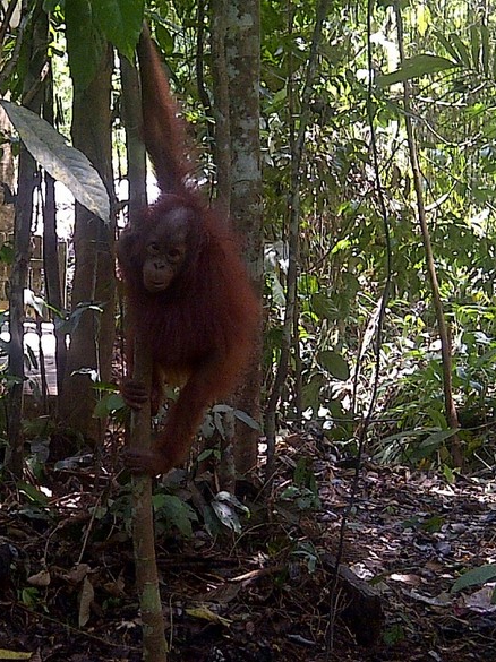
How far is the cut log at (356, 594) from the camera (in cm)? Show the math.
Opposite edges: (321, 557), (380, 634)
True size: about 33.4 cm
Size in pixels = sqrt((380 - 321)^2 + (634 - 557)^2) = 97 px
Focal length: about 850 px
Depth = focal length * true size / size in pixels = 850 * 33.4 / 97 = 292.7 cm
